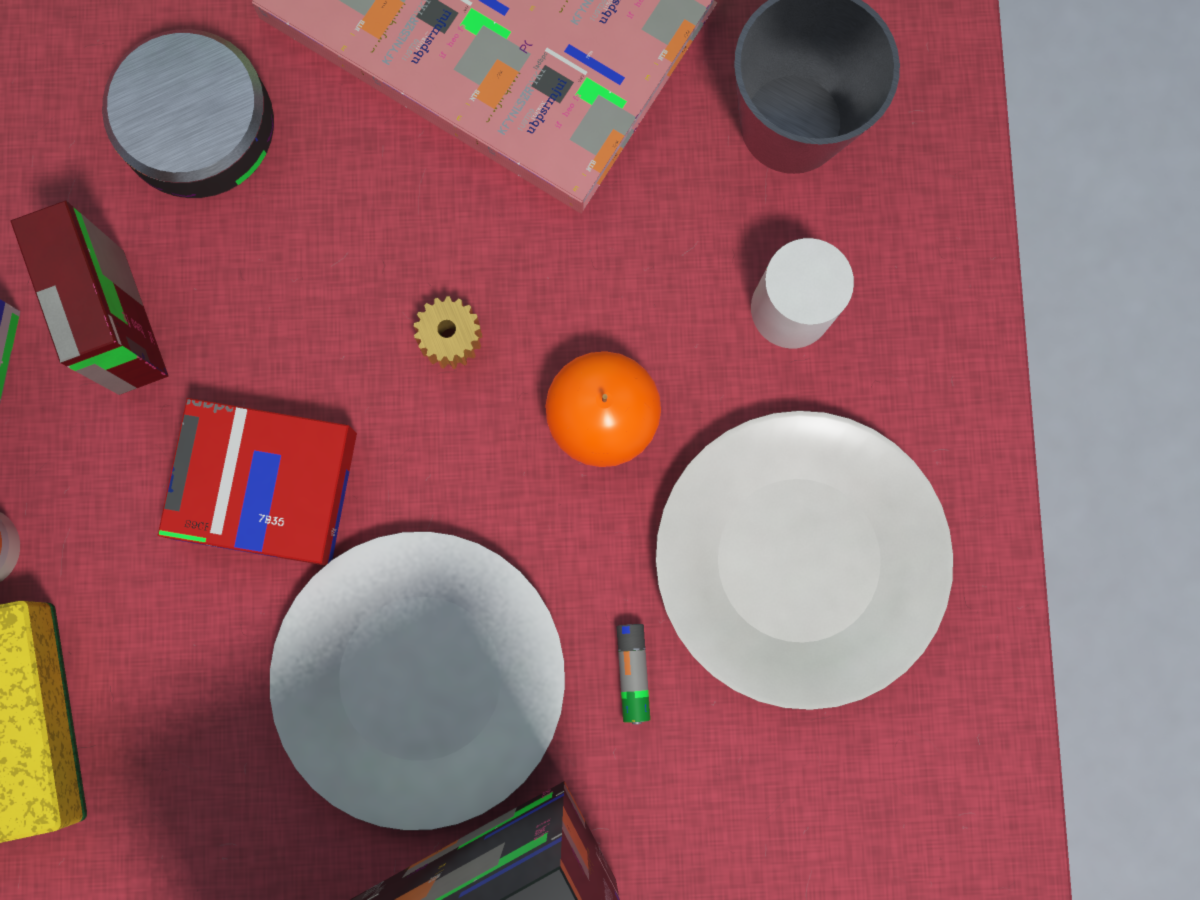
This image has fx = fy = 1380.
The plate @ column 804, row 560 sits 0.731 m from the camera.
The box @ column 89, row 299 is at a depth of 0.657 m.
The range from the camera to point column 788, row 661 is 0.719 m.
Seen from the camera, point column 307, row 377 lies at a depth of 0.743 m.
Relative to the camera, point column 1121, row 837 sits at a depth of 1.313 m.
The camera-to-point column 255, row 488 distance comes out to 0.705 m.
